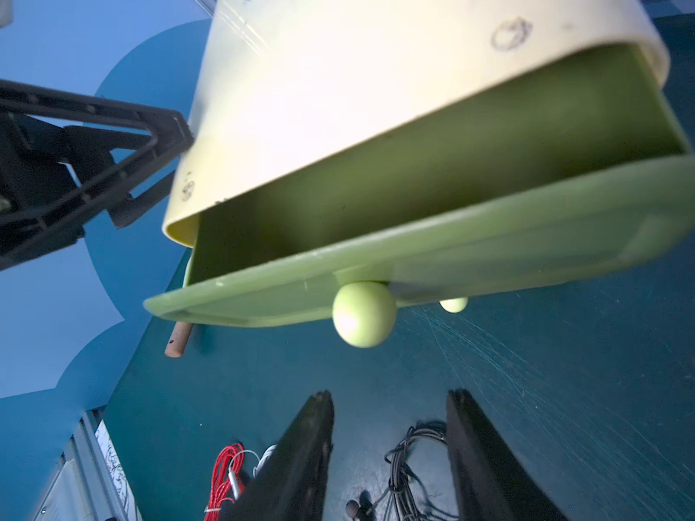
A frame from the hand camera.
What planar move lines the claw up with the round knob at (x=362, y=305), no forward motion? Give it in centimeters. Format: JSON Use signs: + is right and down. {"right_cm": -0.7, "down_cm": -3.1}
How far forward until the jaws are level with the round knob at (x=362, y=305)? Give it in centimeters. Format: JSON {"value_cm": 1.4}
